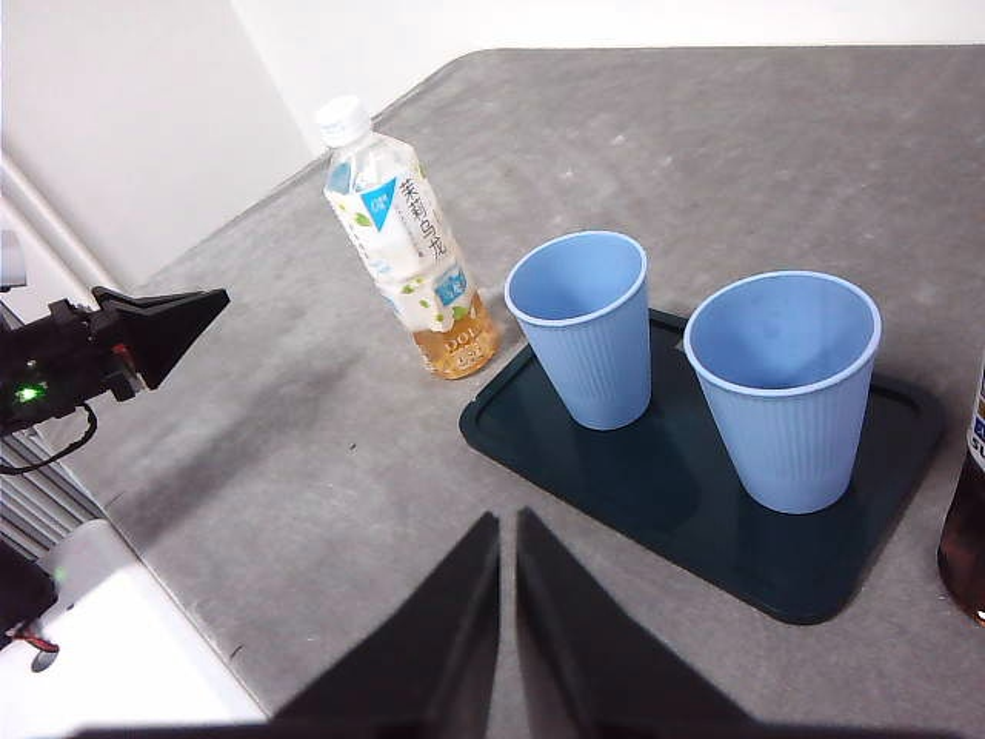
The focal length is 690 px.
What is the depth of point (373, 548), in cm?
43.1
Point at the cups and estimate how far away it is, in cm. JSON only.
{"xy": [580, 328], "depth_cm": 36.3}
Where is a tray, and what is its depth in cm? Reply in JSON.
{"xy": [676, 493], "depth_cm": 38.5}
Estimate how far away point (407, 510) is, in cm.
44.4
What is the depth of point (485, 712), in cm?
10.6
